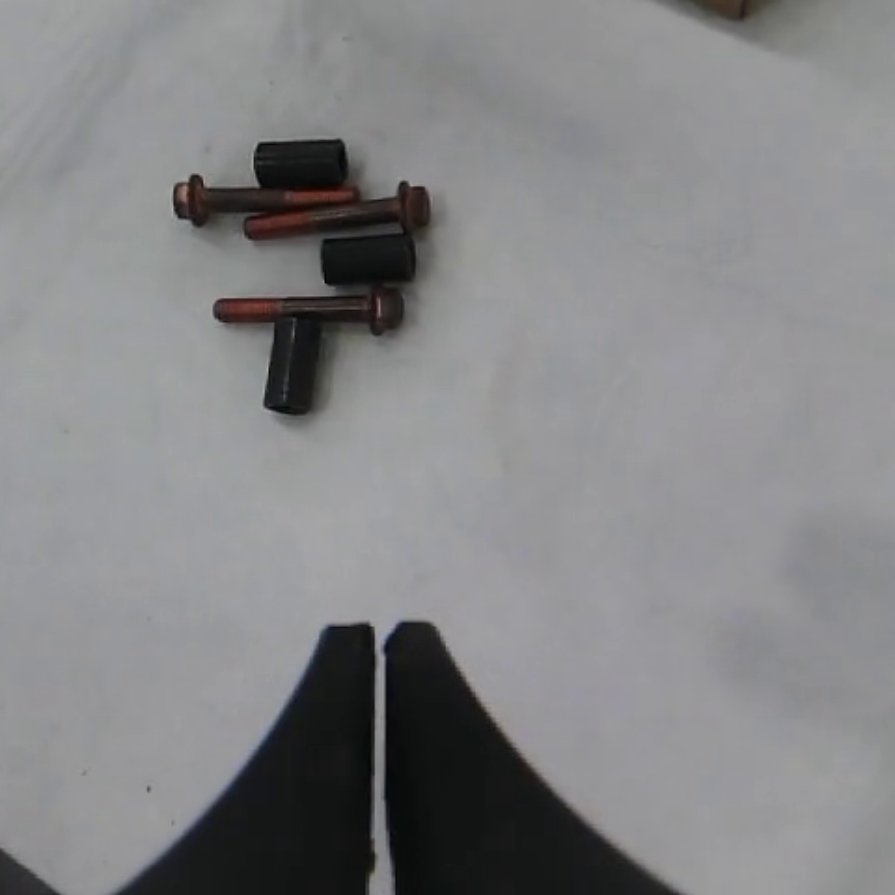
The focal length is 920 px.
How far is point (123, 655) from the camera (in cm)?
33.4
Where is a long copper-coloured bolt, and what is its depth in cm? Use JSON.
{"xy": [409, 209], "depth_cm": 33.6}
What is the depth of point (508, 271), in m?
0.336
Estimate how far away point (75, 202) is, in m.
0.378
